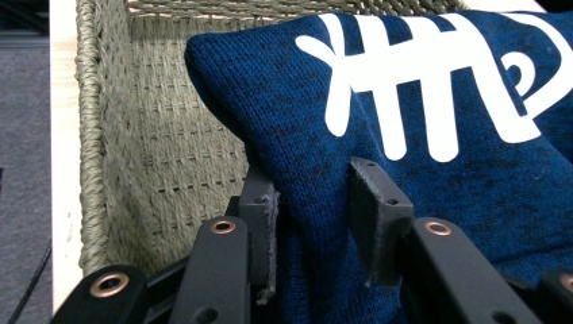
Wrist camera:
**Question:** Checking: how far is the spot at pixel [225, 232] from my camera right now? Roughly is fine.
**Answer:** 3 inches.

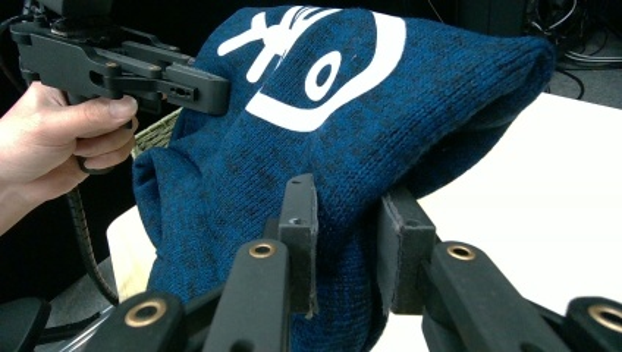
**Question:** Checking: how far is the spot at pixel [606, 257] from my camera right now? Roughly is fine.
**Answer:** 11 inches.

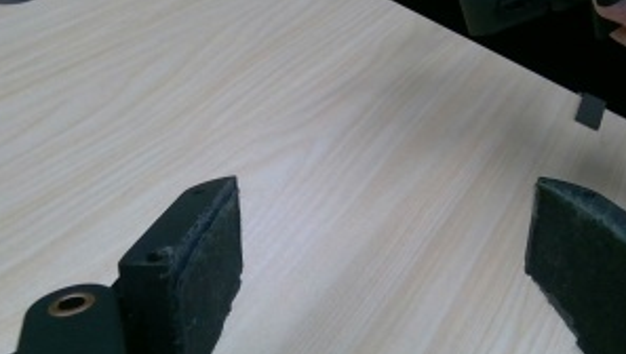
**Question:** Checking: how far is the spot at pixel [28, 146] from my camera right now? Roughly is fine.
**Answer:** 11 inches.

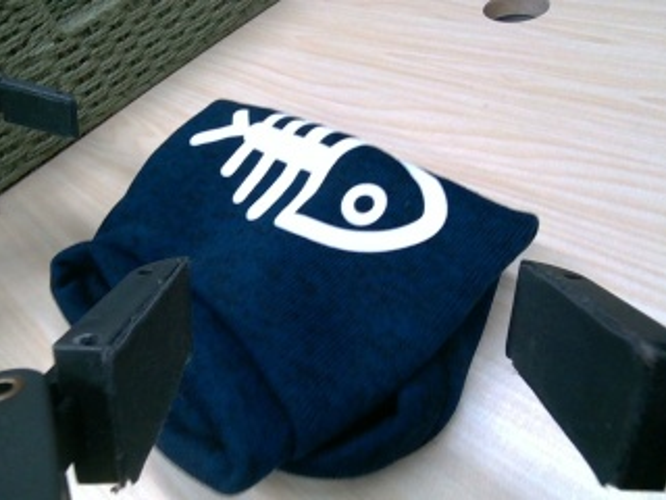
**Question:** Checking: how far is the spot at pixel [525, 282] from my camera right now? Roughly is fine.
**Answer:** 4 inches.

